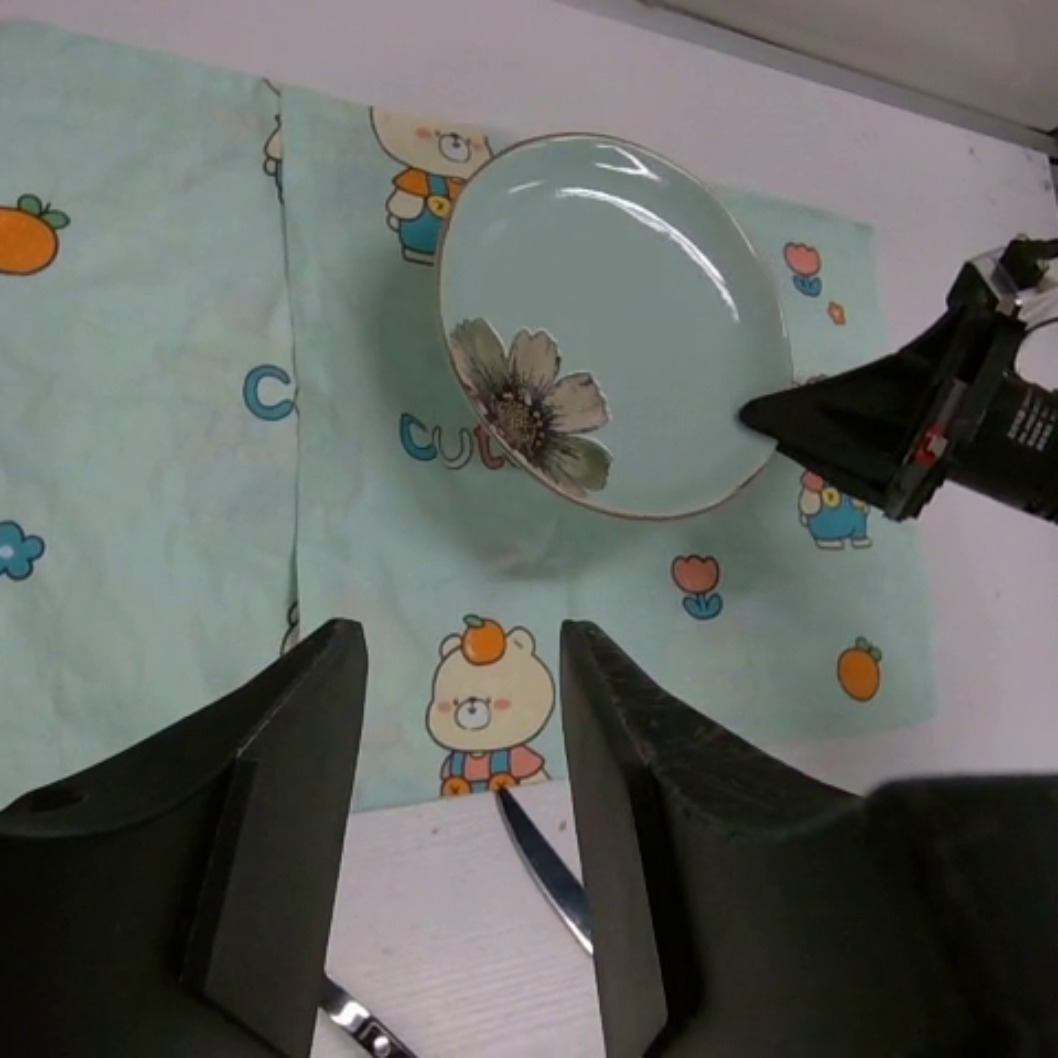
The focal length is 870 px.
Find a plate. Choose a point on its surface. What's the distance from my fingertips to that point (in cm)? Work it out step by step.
Where the fingertips would meet: pixel (457, 635), depth: about 14.9 cm
Plate: pixel (613, 329), depth: about 43.8 cm
Forward = object depth - fingertip depth = 43.8 - 14.9 = 28.9 cm
Right of the fingertips: about 6.8 cm
Down from the fingertips: about -12.4 cm
Straight-line distance = sqrt(forward^2 + right^2 + down^2) = sqrt(28.9^2 + 6.8^2 + (-12.4)^2) = 32.2 cm
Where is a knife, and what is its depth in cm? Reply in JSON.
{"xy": [545, 865], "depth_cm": 43.1}
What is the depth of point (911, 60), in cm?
67.4
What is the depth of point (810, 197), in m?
0.61
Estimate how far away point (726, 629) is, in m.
0.51
